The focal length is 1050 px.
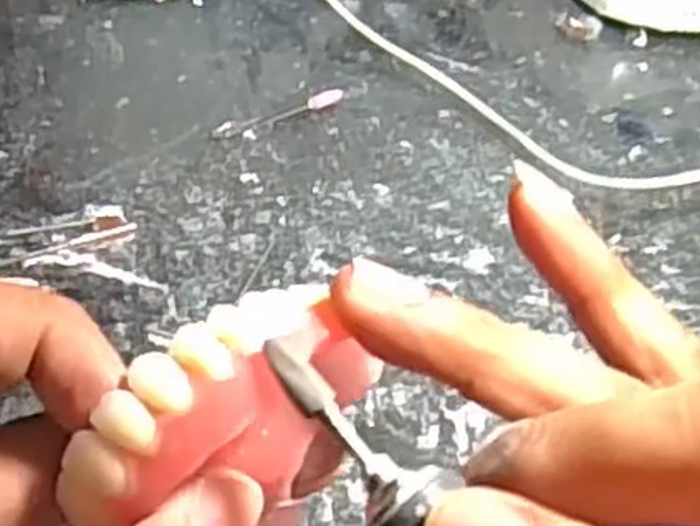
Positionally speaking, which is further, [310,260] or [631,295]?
[310,260]

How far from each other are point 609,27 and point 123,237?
282mm

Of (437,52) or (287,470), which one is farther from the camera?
(437,52)

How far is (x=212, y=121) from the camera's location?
1.429ft

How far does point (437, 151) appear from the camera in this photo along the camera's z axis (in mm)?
443

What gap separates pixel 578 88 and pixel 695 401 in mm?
362

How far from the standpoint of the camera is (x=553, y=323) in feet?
1.26

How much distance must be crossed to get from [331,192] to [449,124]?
0.240 ft

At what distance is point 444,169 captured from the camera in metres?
0.44

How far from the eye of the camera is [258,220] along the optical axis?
1.304 feet

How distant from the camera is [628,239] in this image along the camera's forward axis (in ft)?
1.38

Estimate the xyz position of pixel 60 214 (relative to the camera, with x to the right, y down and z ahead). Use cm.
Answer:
(-10.8, -1.8, 38.3)

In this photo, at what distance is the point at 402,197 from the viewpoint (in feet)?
1.38

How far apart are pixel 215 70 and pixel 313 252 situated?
118mm

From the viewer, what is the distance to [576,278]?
19.4 cm

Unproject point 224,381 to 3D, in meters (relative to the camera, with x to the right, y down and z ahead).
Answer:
(-0.020, 0.018, 0.165)

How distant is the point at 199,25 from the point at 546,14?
17.9 centimetres

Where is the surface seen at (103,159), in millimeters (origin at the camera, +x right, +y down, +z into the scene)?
(-98, -41, 409)

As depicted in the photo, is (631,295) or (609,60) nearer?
(631,295)

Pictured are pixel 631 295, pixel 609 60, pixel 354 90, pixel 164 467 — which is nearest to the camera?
pixel 164 467

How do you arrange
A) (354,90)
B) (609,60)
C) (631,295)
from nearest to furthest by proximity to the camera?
1. (631,295)
2. (354,90)
3. (609,60)

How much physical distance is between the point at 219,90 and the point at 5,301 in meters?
0.30

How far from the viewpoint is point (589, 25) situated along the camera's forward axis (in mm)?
519
